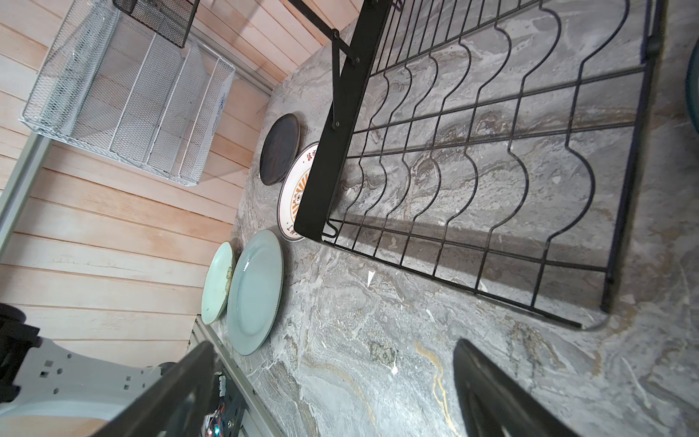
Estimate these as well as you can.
Would swinging the camera right bring the dish rack at <472, 178> closer to the middle of the image? Answer in JSON.

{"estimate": "yes"}

Where should a robot be, left or right of the dish rack at <472, 178>, to pull it away from the side edge of the picture it's nearest? Answer in JSON.

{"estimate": "left"}

